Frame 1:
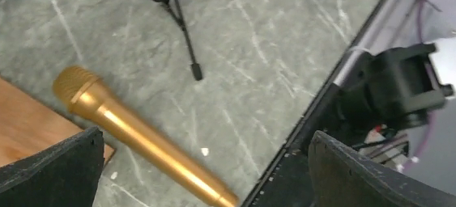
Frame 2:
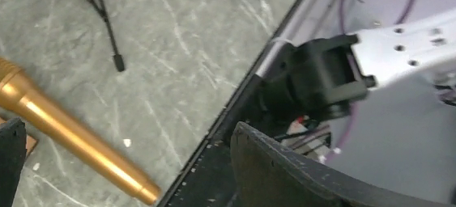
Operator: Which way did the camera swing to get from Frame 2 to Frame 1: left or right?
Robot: left
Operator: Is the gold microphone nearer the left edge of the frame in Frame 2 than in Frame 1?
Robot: yes
